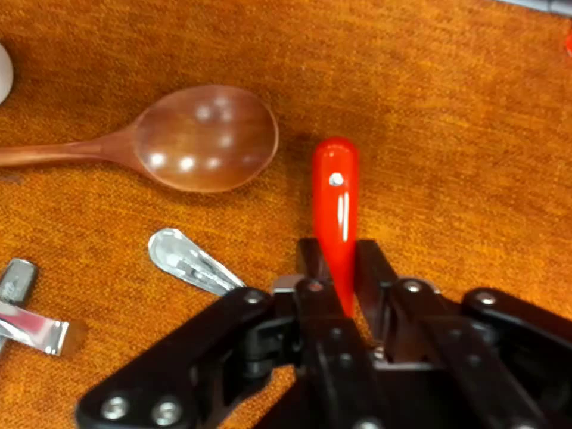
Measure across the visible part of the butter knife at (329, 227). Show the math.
Physical size ≈ 1.6 cm
Opposite edges: (313, 227), (357, 227)
Size in the image = 357 - 313 = 44 px
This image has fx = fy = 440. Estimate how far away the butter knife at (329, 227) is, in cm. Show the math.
Depth = focal length * physical size / size in the image = 440 * 1.6 / 44 = 16.0 cm
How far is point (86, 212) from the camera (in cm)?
18.1
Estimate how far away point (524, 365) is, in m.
0.112
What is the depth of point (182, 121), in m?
0.162
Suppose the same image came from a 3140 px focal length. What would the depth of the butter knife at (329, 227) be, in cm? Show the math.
Depth = focal length * physical size / size in the image = 3140 * 1.6 / 44 = 114.2 cm
